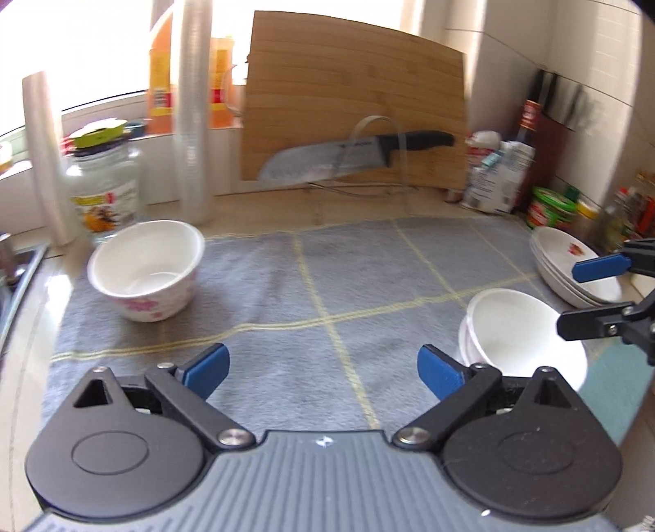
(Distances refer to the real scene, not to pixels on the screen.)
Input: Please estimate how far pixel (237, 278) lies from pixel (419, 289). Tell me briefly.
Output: It's about 19.1 cm.
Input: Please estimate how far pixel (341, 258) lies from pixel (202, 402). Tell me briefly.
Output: It's about 27.9 cm.
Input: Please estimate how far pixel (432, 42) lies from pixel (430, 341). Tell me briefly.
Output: It's about 44.4 cm.
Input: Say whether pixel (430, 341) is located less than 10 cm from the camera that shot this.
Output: No.
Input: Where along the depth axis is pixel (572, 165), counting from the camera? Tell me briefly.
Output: It's roughly 48.1 cm from the lens.
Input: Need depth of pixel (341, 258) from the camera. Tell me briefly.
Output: Its depth is about 34.3 cm.
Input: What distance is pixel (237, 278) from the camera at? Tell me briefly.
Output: About 29.6 cm from the camera.
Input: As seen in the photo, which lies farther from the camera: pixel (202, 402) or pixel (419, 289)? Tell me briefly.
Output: I'd go with pixel (419, 289).
